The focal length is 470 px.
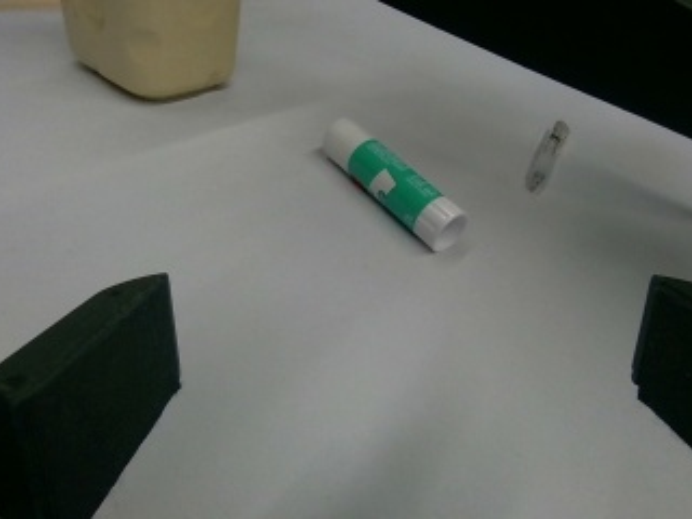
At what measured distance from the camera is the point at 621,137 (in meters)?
0.447

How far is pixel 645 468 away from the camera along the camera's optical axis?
0.176 meters

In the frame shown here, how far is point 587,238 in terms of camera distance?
292 millimetres

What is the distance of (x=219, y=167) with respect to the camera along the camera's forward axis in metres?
0.258

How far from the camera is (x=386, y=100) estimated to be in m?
0.378

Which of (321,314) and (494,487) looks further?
(321,314)

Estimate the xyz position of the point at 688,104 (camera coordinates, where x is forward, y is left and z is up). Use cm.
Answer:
(64.9, -49.1, 22.2)

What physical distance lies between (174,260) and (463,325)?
0.129 meters

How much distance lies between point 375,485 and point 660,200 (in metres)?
0.342

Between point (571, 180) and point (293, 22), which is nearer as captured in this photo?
point (571, 180)

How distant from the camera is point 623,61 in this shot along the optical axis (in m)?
0.673

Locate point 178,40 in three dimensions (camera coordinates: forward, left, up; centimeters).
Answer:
(27.1, 9.6, 12.5)

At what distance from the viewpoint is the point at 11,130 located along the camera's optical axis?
240 mm

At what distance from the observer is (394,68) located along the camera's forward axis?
0.438 meters

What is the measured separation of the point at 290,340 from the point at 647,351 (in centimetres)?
13.1

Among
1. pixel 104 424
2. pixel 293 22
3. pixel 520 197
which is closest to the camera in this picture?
pixel 104 424

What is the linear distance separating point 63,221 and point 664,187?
42.9 cm

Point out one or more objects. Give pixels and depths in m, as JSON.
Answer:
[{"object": "tan cup", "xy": [152, 44], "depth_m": 0.263}, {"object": "small metal clip", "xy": [548, 158], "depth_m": 0.365}]
